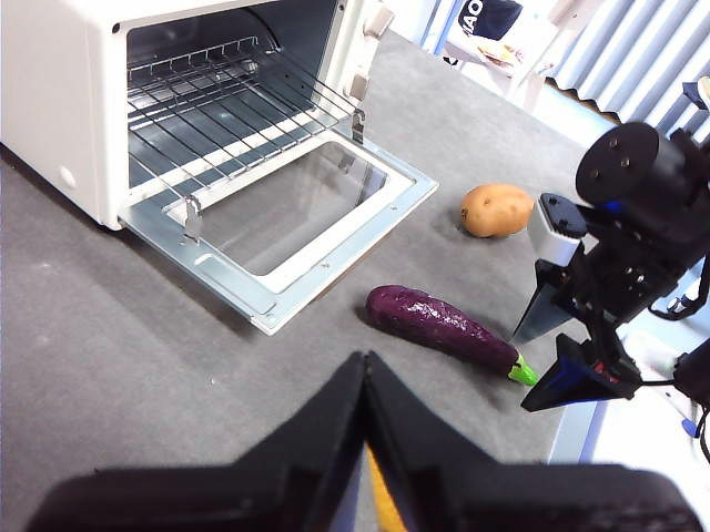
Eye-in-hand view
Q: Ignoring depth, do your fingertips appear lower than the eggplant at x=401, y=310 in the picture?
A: Yes.
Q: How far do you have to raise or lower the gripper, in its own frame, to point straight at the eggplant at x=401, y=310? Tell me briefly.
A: It's 120 mm down in the gripper's frame.
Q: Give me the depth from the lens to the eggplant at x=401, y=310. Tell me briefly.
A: Estimated at 441 mm.
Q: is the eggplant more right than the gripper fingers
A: Yes.
